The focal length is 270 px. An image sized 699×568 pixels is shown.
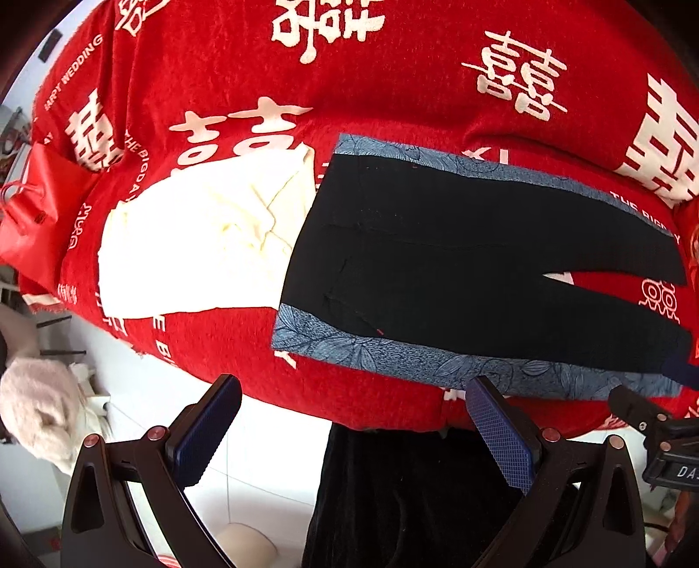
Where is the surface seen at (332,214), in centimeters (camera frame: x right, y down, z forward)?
(-2.8, -12.0, 36.9)

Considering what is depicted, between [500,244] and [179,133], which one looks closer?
[500,244]

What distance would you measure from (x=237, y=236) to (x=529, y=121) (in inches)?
21.24

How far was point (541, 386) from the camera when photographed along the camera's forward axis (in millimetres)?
286

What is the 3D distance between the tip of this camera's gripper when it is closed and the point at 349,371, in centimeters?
22.5

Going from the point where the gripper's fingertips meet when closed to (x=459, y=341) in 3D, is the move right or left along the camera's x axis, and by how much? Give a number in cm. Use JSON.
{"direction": "right", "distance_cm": 13.1}

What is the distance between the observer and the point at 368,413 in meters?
0.36

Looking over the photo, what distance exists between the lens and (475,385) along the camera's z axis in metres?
0.10

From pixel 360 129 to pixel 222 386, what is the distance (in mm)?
499

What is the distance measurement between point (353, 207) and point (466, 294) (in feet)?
0.64

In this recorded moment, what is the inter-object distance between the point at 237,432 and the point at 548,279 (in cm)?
117.4

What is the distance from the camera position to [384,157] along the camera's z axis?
0.39 metres

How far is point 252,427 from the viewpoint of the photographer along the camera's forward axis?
0.97m

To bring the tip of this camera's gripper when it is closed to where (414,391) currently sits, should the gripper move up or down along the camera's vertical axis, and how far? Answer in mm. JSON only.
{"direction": "down", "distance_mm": 89}

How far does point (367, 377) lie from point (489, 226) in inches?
10.83

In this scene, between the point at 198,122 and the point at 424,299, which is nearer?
the point at 424,299

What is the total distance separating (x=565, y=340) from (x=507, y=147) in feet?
1.20

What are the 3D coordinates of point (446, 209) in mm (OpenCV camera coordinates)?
(136, -130, 360)

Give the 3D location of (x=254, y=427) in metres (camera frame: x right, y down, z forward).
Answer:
(-0.400, 0.525, 0.968)

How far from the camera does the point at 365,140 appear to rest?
1.305 feet

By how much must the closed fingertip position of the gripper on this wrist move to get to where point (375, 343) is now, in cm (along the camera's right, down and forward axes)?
(2.8, 1.8, 19.0)

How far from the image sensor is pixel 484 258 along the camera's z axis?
0.33m

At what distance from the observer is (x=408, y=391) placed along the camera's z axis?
0.34 meters

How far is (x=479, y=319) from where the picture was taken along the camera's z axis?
0.31 m
